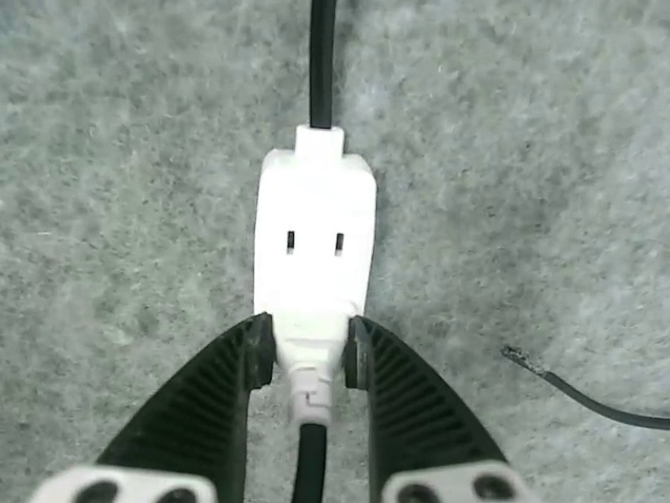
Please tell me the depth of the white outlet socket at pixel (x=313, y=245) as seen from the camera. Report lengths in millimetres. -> Its depth is about 127mm.
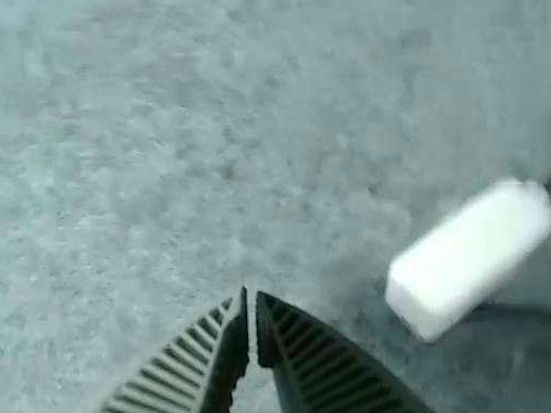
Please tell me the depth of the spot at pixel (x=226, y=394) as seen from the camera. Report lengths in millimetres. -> Its depth is about 104mm.
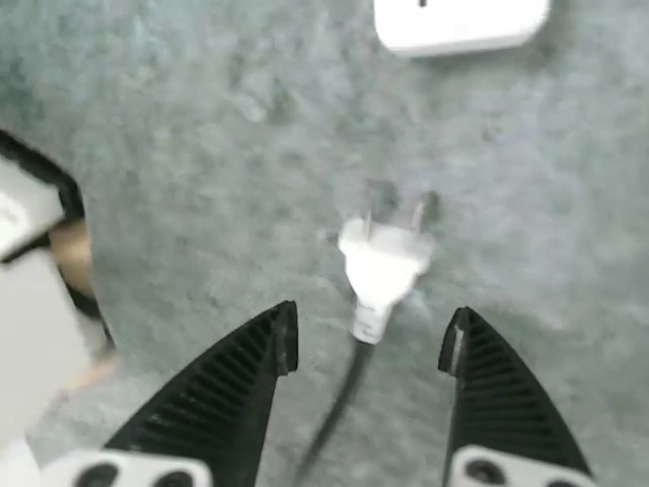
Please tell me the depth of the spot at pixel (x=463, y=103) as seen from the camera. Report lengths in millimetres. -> Its depth is about 120mm.
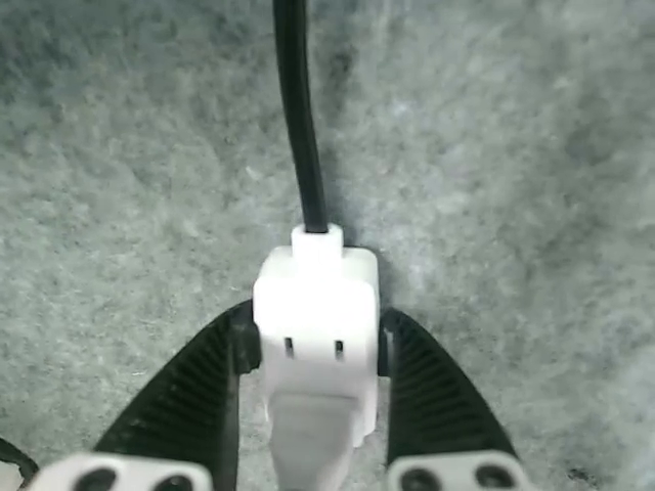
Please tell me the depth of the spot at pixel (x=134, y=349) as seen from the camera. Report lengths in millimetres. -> Its depth is about 152mm.
